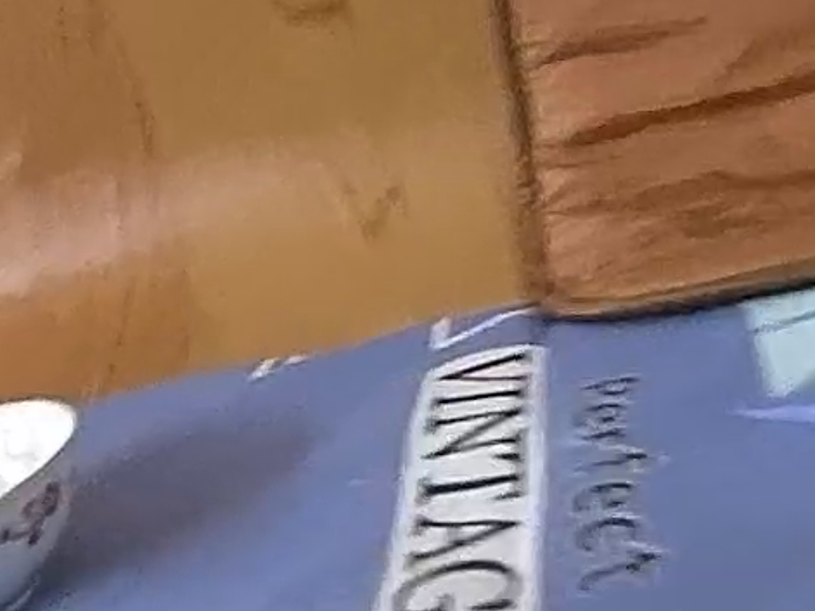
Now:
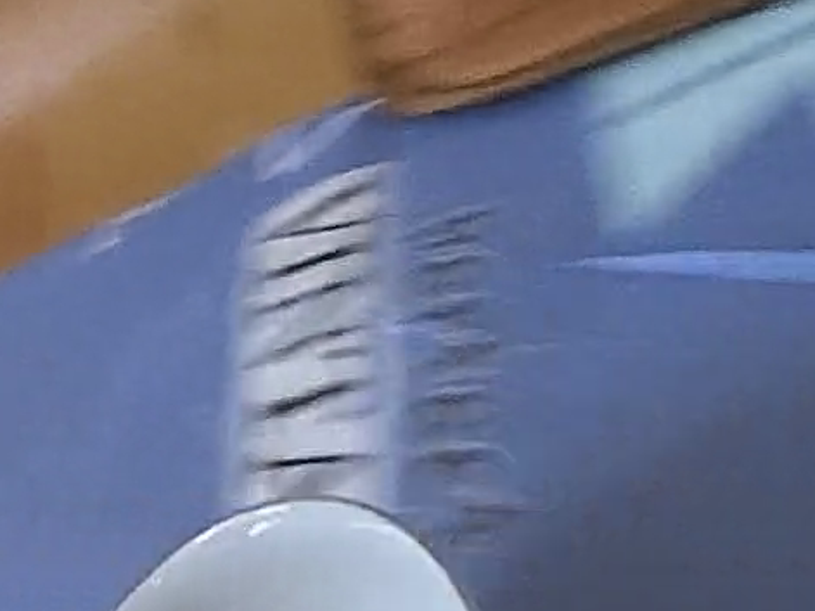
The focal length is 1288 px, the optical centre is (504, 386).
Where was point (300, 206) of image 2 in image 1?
[463, 364]
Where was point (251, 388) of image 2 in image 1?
[425, 471]
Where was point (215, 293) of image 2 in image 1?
[380, 411]
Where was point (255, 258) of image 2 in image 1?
[423, 391]
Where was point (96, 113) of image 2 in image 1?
[261, 279]
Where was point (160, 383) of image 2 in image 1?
[315, 465]
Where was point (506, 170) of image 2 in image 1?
[660, 354]
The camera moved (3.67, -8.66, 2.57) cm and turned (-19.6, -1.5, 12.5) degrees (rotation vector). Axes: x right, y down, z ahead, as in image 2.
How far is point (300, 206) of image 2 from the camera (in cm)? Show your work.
Same point in image 1: (463, 364)
Lens distortion: small
Without the rotation = (463, 364) rotated by (19.6, 1.5, -12.5) degrees = (441, -87)
Disparity in y = -87 − 206 = -293 px
Pixels from centre = -87 − 386 = -473 px
Depth = (focal length × move down − pixels from centre × move ahead) ÷ disparity = (1288 × (-8.66) − (-473) × 2.57) ÷ (-293) = (-11154.08 − (-1215.61)) ÷ (-293) = -9938.47 ÷ (-293) = 33.9 cm
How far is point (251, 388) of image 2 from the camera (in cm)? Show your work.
Same point in image 1: (425, 471)
Lens distortion: small
Without the rotation = (425, 471) rotated by (19.6, 1.5, -12.5) degrees = (428, 37)
Disparity in y = 37 − 388 = -351 px
Pixels from centre = 37 − 386 = -349 px
Depth = (focal length × move down − pixels from centre × move ahead) ÷ disparity = (1288 × (-8.66) − (-349) × 2.57) ÷ (-351) = (-11154.08 − (-896.93)) ÷ (-351) = -10257.15 ÷ (-351) = 29.2 cm
